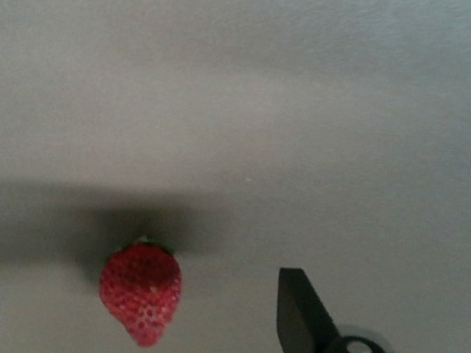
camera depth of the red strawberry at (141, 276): 17 cm
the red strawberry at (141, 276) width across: 3 cm
